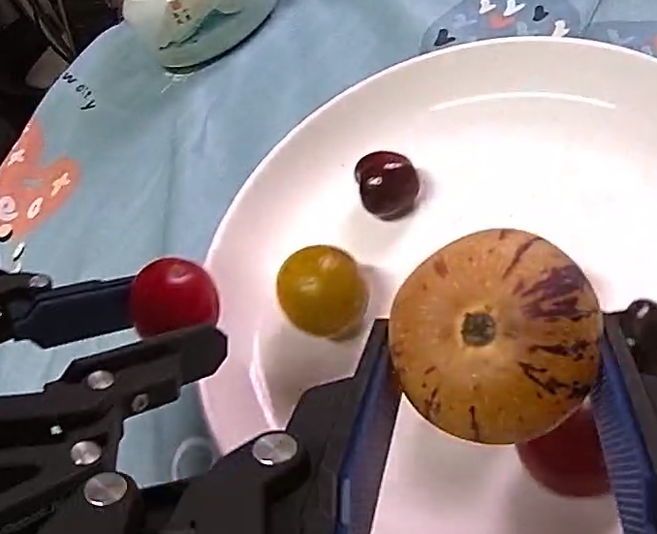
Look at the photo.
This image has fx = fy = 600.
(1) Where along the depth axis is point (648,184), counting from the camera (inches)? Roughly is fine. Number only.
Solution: 9
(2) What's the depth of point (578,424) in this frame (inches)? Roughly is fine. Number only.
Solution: 6
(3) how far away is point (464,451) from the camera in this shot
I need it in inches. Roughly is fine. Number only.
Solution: 8
